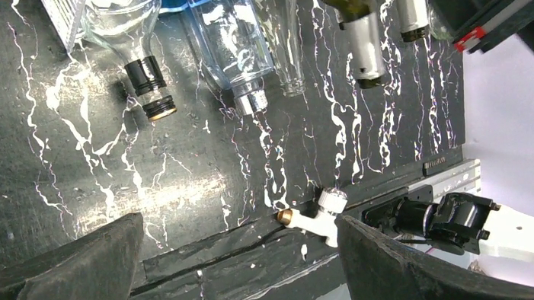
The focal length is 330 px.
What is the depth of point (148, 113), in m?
0.300
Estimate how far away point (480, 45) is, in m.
0.231
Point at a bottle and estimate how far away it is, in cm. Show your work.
Position in the image: (237, 62)
Edges: (203, 61), (264, 39)
Size in the image = √((264 − 203)² + (61 − 39)²) = 65 px
Actual size ≈ 6.6 cm
Distance = focal length × actual size ÷ size in the image = 330 × 6.6 ÷ 65 = 33.5 cm
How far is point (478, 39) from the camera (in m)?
0.230
